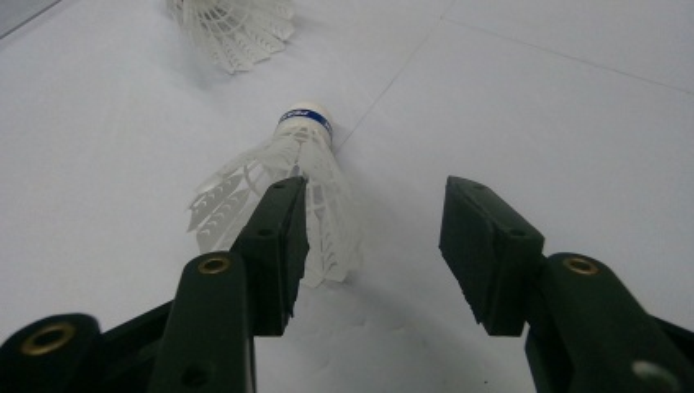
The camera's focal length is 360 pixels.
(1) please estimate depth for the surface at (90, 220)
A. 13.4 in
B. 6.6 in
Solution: B
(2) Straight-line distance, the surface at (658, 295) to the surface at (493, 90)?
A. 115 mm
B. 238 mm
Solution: A
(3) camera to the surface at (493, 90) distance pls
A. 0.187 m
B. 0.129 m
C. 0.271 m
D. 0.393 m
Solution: A
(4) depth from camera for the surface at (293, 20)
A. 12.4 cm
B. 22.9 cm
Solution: B
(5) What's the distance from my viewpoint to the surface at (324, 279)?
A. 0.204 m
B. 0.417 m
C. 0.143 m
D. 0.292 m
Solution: C
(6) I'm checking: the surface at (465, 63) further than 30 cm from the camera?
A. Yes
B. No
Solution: B
